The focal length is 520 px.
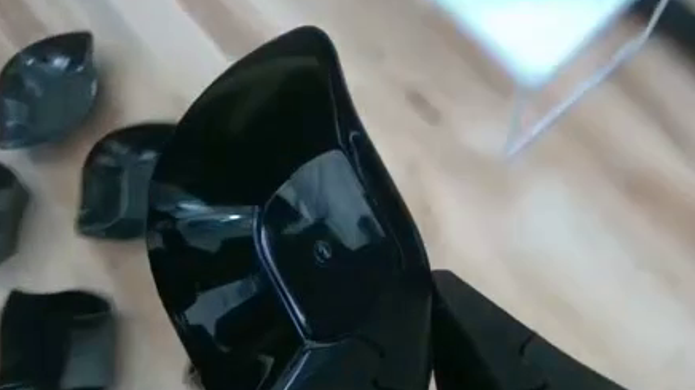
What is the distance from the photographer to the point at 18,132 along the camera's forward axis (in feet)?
1.345

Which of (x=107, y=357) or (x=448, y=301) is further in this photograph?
(x=107, y=357)

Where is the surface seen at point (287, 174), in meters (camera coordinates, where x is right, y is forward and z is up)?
(-0.014, 0.128, 0.005)

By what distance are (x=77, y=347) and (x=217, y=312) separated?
280mm

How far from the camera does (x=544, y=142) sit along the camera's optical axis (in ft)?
1.143

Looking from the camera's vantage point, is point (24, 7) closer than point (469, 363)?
No

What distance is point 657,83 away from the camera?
336 mm

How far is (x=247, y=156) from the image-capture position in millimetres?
133

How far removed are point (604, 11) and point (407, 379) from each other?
0.201 m

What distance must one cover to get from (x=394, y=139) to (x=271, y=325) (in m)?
0.256

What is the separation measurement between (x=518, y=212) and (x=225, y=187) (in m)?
0.253

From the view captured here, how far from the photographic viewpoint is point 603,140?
339 mm

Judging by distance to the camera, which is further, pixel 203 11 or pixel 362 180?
pixel 203 11

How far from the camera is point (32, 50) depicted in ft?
1.384

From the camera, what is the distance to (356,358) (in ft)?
0.220

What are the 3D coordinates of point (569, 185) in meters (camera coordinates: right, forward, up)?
(0.150, 0.339, 0.006)

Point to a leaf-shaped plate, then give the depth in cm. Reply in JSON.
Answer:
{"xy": [282, 215], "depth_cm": 13.0}

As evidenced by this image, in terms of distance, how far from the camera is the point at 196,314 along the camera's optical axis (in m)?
0.152
